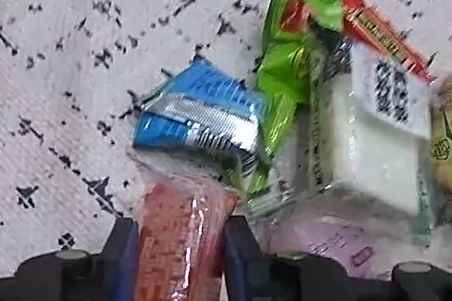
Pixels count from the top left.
> If I exchange the positions of the orange-red snack packet located at (370, 26) and the blue packet located at (206, 111), which way does the blue packet located at (206, 111) travel in this photo, right or left?
Right.
> To hide the orange-red snack packet located at (370, 26), which half of the photo should you cover, the right or left?
Right.
